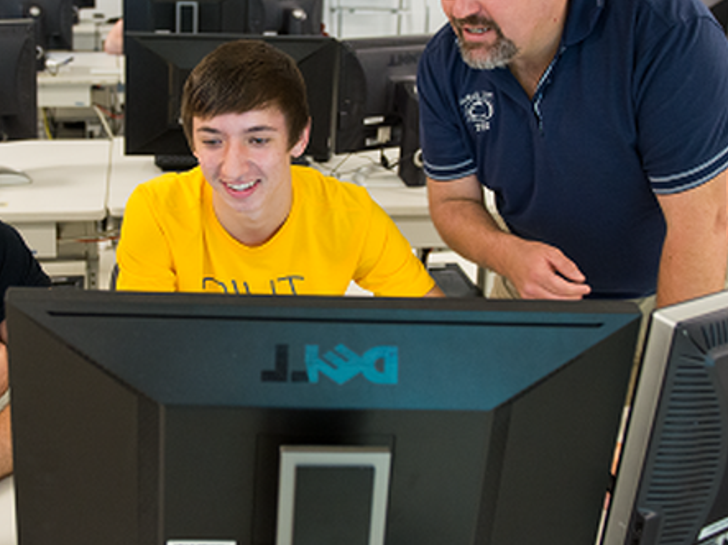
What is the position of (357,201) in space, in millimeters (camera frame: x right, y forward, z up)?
(-14, 1740, 138)

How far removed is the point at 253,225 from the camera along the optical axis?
5.35ft

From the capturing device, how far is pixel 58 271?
2619 millimetres

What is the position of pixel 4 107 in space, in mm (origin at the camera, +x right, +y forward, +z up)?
(-1062, 2556, 485)

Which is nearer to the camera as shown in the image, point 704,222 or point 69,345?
point 69,345

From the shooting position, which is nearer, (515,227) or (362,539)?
(362,539)

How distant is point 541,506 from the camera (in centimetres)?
89

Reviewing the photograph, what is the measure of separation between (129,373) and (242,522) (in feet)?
0.58

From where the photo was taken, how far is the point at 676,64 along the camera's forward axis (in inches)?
59.6

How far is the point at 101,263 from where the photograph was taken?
2.66m

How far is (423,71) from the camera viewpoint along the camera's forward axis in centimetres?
183

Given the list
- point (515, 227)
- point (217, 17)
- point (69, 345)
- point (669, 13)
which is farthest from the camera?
point (217, 17)

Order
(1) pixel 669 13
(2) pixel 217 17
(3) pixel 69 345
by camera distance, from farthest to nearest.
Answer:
(2) pixel 217 17 → (1) pixel 669 13 → (3) pixel 69 345

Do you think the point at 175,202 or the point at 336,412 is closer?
the point at 336,412

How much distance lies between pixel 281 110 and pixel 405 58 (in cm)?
134

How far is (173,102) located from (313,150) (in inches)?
17.8

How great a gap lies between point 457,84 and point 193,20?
226cm

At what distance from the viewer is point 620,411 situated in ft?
2.84

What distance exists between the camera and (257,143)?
158 cm

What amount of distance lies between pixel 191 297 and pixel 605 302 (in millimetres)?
364

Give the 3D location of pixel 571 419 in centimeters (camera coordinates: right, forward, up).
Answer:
(18, 86, -13)

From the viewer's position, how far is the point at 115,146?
316 centimetres

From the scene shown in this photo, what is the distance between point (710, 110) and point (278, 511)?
42.1 inches
